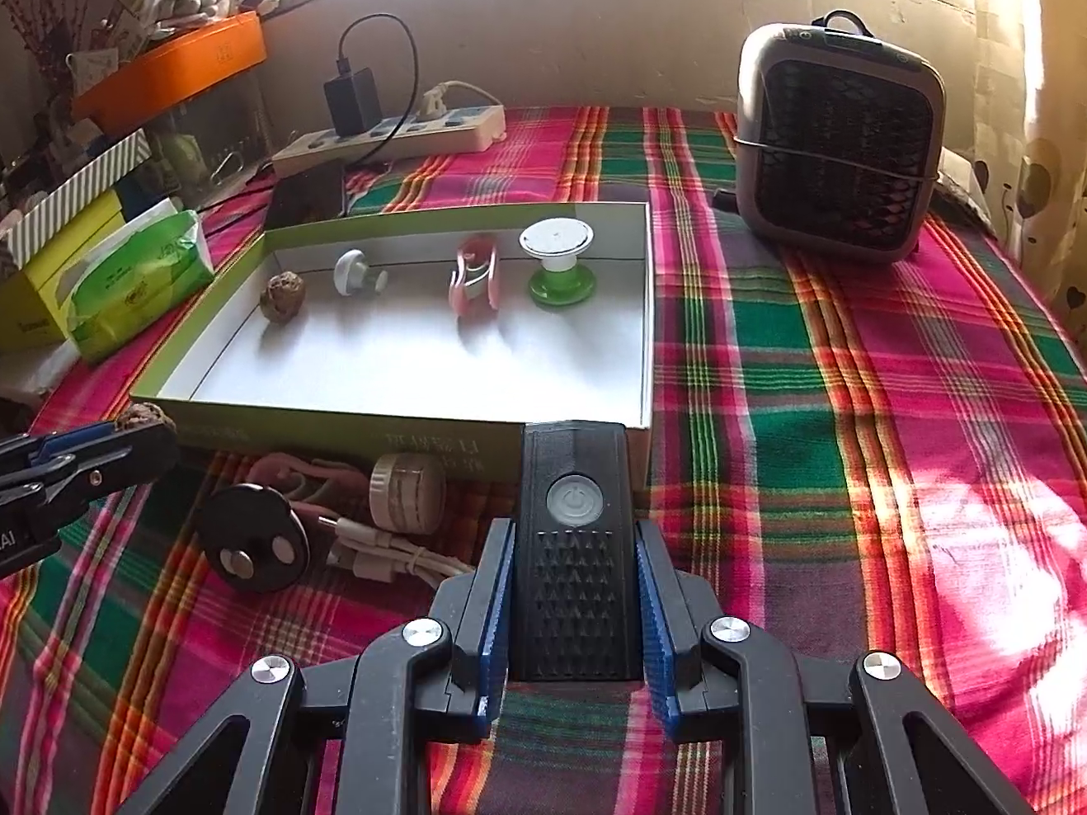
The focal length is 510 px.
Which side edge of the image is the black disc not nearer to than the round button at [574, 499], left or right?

right

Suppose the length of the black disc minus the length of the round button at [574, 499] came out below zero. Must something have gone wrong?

yes

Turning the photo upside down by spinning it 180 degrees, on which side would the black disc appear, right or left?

right

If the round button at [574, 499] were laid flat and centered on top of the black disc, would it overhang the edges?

no

